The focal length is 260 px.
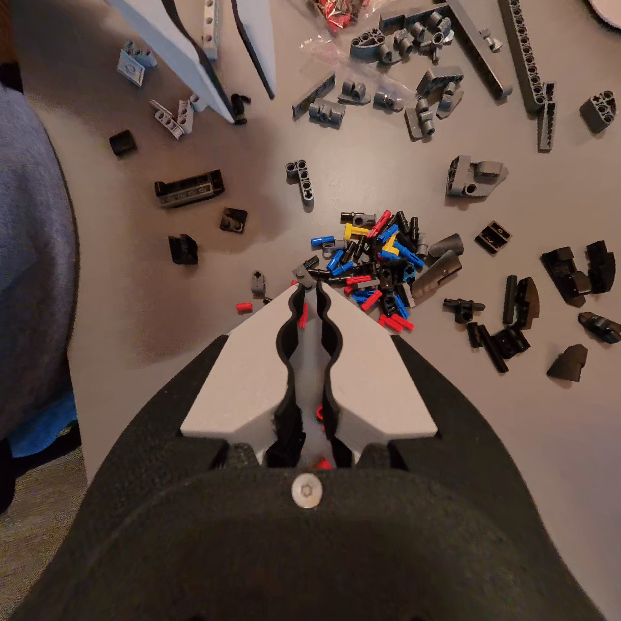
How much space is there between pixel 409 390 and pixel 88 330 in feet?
0.704

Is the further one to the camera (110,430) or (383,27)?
(383,27)

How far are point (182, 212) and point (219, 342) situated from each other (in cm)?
14.5

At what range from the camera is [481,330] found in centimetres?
16.2

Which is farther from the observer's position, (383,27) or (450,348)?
(383,27)

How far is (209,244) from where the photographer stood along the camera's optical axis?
187mm

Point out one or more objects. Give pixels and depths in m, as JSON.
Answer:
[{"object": "plastic bag", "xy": [339, 13], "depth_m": 0.197}]

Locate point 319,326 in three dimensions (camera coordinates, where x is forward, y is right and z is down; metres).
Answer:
(0.174, 0.006, 0.011)

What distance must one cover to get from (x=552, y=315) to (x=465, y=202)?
0.301ft

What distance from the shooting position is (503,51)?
0.630ft

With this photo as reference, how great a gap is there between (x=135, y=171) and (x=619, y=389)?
35.6 centimetres

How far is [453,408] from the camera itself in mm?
70

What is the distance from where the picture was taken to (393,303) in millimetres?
166

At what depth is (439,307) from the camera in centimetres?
17.0

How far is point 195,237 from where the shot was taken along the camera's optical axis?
0.188 metres

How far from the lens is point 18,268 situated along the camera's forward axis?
0.156 m

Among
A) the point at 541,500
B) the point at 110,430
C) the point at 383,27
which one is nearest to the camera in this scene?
the point at 541,500

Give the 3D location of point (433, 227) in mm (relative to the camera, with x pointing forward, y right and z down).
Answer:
(178, 84, -57)
